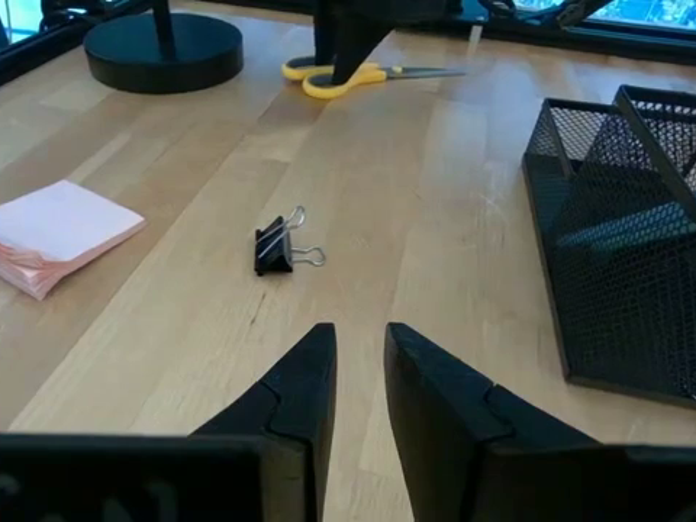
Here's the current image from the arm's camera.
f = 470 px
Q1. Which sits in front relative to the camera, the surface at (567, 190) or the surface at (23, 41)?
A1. The surface at (567, 190).

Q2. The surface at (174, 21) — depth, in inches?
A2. 19.4 in.

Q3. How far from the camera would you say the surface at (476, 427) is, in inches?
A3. 2.5 in.

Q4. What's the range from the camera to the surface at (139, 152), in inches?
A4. 13.7 in.

